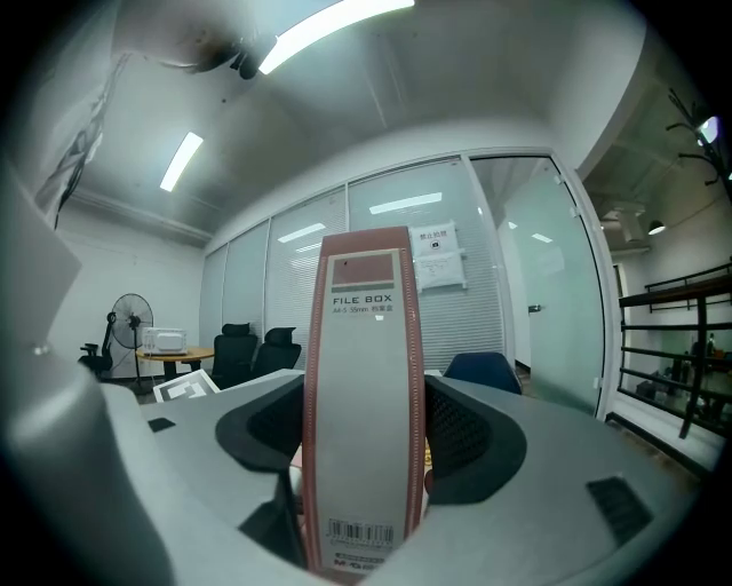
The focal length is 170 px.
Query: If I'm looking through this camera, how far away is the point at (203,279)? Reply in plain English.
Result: In this image, the depth of the point at (203,279) is roughly 2751 millimeters.
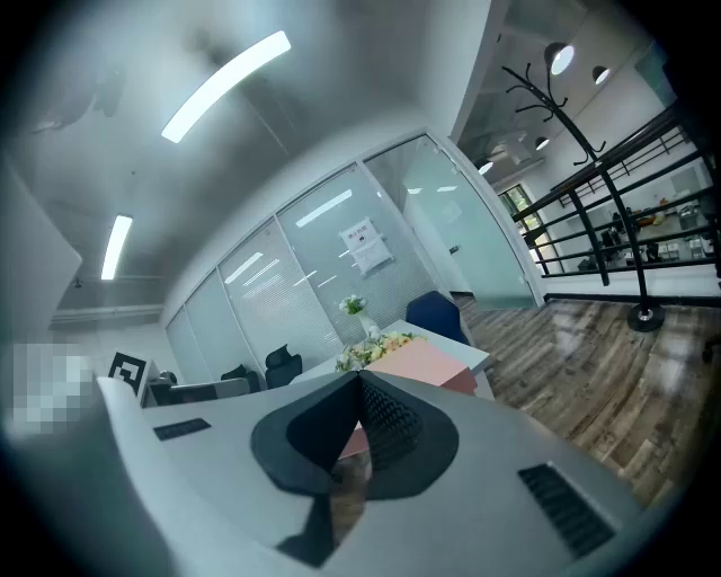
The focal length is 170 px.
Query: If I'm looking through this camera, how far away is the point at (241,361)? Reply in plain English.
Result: In this image, the depth of the point at (241,361) is roughly 1871 millimeters.
